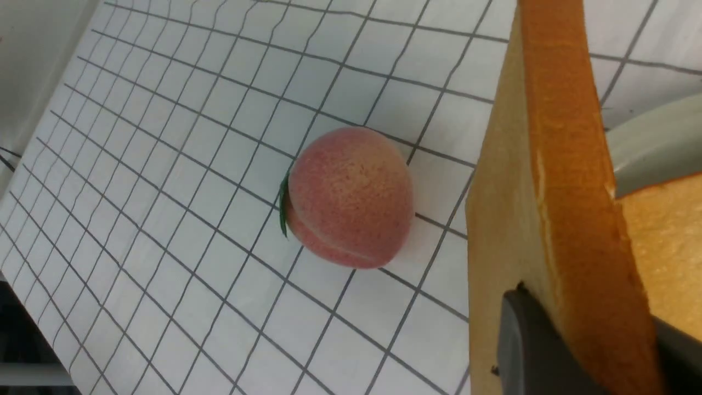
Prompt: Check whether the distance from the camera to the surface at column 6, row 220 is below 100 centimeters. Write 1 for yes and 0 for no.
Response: 1

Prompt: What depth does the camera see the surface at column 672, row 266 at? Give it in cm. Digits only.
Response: 21.4

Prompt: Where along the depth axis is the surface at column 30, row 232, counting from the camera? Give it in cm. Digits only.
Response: 62.0

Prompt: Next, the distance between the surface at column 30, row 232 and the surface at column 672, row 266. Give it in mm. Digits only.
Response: 679

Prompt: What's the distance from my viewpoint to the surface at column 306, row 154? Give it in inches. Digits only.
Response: 10.7

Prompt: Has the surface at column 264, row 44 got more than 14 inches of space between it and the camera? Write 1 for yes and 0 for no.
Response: 1

